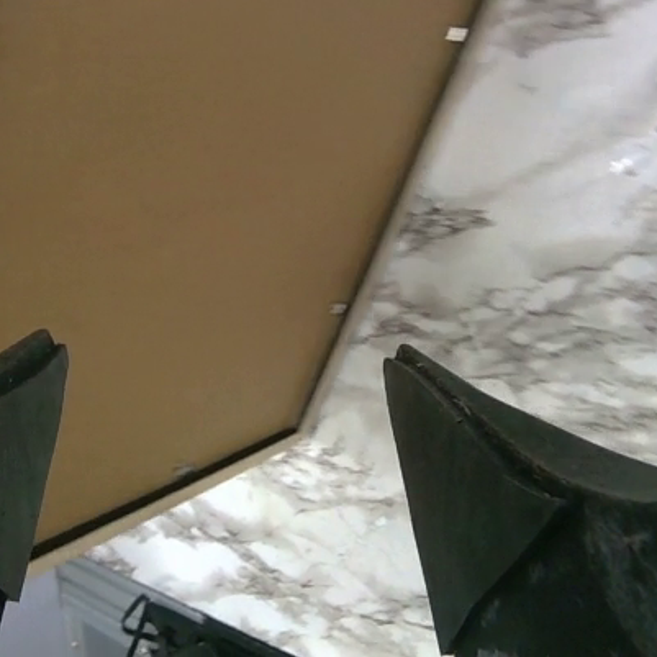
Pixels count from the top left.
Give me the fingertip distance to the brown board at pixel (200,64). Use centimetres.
13
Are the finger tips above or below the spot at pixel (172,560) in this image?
above
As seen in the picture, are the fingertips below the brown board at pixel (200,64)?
yes
